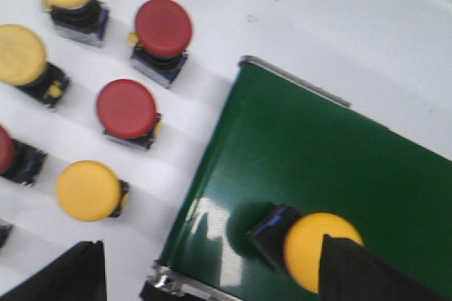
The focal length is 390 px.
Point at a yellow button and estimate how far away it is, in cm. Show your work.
Location: (304, 236)
Edge pixels: (290, 274), (342, 218)
Span in pixels = √((342 - 290)² + (274 - 218)²) = 76 px
Physical span ≈ 4.0 cm
Distance from the camera = focal length × physical span / span in pixels = 390 × 4.0 / 76 = 20.5 cm
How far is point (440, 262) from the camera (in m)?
0.277
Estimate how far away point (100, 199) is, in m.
0.240
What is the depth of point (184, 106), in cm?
32.7
